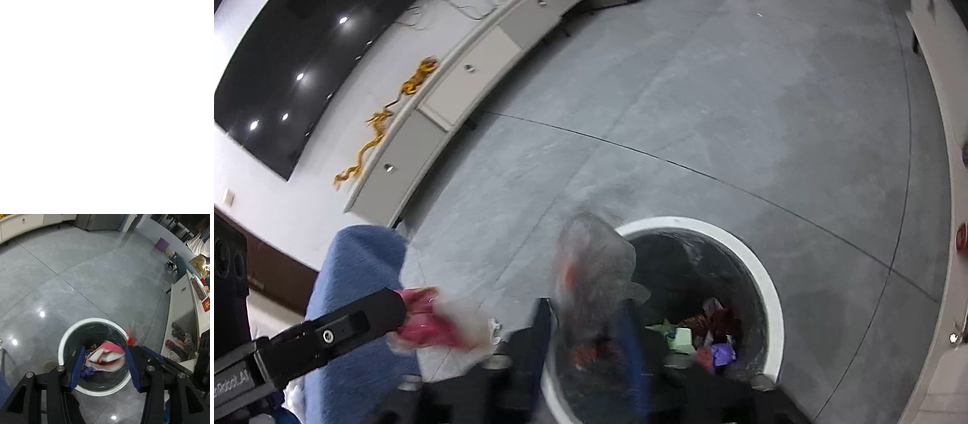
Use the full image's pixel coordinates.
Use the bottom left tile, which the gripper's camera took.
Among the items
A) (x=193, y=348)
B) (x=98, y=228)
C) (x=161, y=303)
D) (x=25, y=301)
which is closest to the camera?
(x=25, y=301)

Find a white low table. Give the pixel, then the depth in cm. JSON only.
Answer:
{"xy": [179, 310], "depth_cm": 66.7}

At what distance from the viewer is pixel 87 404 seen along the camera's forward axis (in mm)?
422

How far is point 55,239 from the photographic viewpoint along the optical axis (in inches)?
36.14

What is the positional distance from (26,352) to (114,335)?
1.486 ft

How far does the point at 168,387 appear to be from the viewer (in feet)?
0.206

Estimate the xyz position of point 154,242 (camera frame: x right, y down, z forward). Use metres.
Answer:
(1.541, -2.407, 2.482)

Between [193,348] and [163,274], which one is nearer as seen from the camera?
[193,348]

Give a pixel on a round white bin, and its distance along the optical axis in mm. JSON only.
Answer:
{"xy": [62, 341], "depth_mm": 285}

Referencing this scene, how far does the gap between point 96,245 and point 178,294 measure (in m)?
1.070

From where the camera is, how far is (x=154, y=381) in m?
0.061

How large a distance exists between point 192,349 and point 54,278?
1176 millimetres

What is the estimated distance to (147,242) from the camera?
2.218 m

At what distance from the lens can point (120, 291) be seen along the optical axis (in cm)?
85.4

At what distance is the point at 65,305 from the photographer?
2.049ft

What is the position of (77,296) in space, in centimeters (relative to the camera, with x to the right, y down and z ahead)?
(-17.9, -14.5, 68.4)

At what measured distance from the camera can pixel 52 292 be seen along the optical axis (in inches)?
24.77

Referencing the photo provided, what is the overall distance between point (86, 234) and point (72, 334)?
5.051 feet

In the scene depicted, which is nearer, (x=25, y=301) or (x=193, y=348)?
(x=25, y=301)
